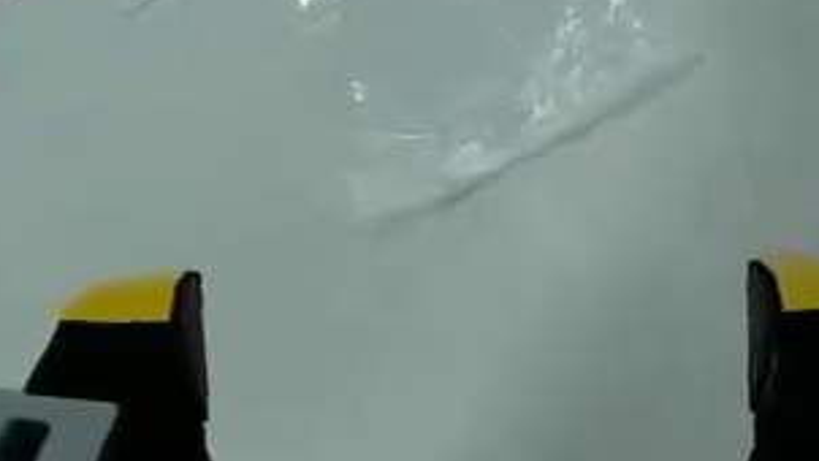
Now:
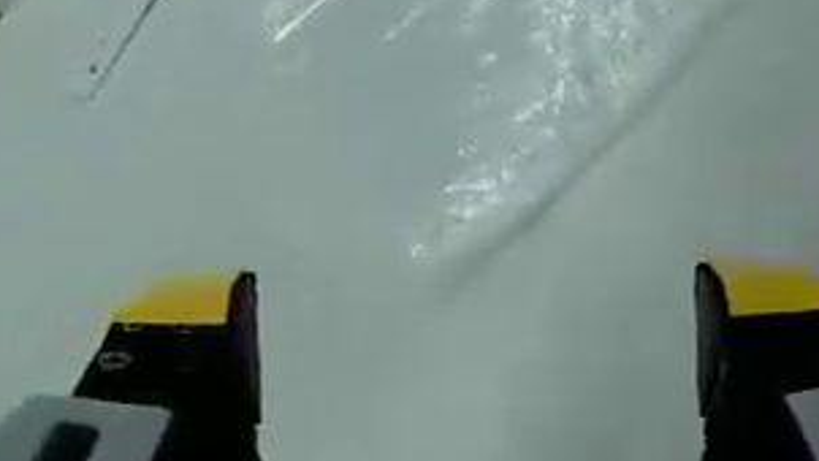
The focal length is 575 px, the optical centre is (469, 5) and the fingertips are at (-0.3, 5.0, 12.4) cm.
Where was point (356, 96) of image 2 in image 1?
[364, 61]
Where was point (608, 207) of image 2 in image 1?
[534, 198]
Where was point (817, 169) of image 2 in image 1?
[721, 215]
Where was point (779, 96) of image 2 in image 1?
[710, 145]
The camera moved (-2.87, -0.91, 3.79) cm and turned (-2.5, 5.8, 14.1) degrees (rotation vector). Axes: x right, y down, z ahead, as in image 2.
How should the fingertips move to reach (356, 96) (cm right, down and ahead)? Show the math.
In image 1: (364, 61)
Lens distortion: small
Without the rotation = (364, 61) rotated by (2.5, -5.8, -14.1) degrees = (318, 68)
Disparity in x = 318 − 356 = -38 px
Pixels from centre = 318 − 469 = -151 px
Depth = (focal length × move right − pixels from centre × move ahead) / disparity = (575 × (-2.87) − (-151) × 3.79) / (-38) = (-1650.25 − (-572.29)) / (-38) = -1077.96 / (-38) = 28.4 cm
Right of the camera ≈ -5.7 cm
Down from the camera ≈ 4.6 cm
From the fingertips = (right, down, depth) − fingertips = (-5.7, 4.6, 28.4) − (-0.3, 5.0, 12.4) = (-5.4, -0.4, 16.0) cm
Between the fingers? no
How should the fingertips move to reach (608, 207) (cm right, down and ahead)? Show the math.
In image 1: (534, 198)
Lens distortion: small
Without the rotation = (534, 198) rotated by (2.5, -5.8, -14.1) degrees = (517, 155)
Disparity in x = 517 − 608 = -91 px
Pixels from centre = 517 − 469 = 48 px
Depth = (focal length × move right − pixels from centre × move ahead) / disparity = (575 × (-2.87) − 48 × 3.79) / (-91) = (-1650.25 − 181.92) / (-91) = -1832.17 / (-91) = 20.1 cm
Right of the camera ≈ 5.2 cm
Down from the camera ≈ 7.5 cm
From the fingertips = (right, down, depth) − fingertips = (5.2, 7.5, 20.1) − (-0.3, 5.0, 12.4) = (5.5, 2.5, 7.7) cm
Between the fingers? no
